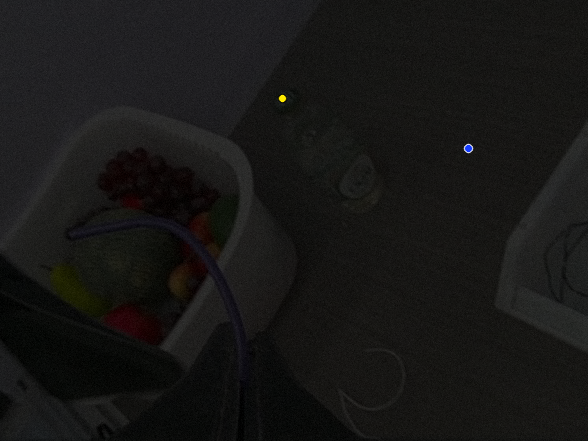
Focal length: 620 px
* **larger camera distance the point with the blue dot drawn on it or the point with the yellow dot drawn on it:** The point with the blue dot drawn on it.
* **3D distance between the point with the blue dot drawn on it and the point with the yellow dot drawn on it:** 20.8 centimeters.
